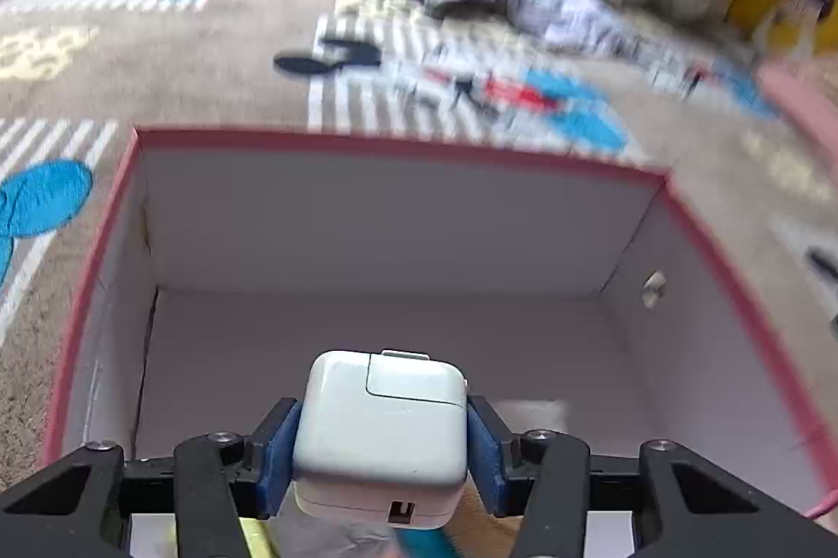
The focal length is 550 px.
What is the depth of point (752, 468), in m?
0.203
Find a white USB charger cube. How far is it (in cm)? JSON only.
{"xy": [383, 428], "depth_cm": 12.4}
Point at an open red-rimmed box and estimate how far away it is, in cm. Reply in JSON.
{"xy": [748, 318], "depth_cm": 21.5}
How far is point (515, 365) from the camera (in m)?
0.296
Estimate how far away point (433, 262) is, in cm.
30.0
